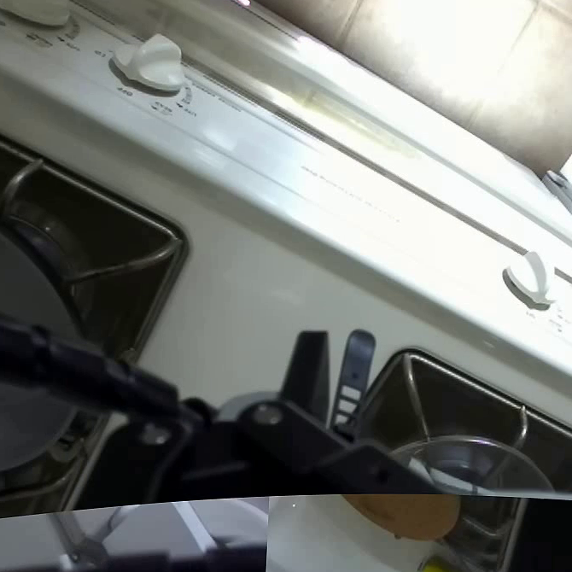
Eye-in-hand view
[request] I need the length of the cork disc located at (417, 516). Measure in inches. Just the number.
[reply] 0.5
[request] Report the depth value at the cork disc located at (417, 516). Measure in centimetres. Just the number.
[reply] 8.3
